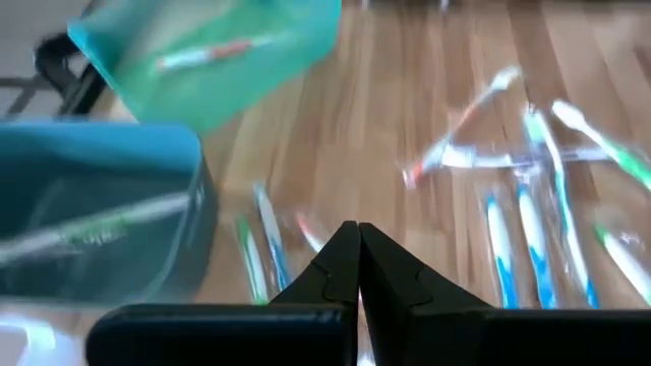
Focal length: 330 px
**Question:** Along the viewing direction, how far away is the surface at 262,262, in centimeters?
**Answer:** 28.0 cm

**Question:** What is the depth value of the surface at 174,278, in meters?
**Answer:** 0.224 m

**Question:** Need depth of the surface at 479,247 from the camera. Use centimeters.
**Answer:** 28.5 cm

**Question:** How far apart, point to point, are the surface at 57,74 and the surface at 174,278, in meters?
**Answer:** 0.348 m

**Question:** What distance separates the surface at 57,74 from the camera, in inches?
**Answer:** 15.7 in

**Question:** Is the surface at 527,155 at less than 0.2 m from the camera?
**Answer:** No

